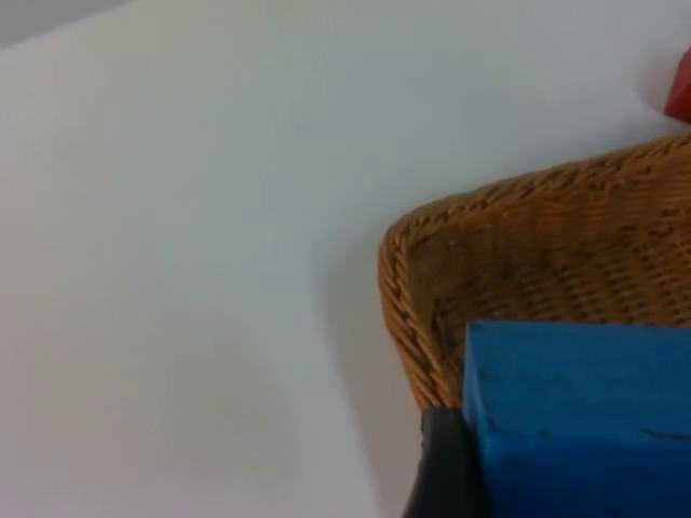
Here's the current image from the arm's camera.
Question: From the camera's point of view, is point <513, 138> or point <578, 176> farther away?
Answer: point <513, 138>

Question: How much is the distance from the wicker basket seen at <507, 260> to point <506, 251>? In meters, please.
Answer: 0.007

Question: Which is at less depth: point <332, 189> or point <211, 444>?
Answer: point <211, 444>

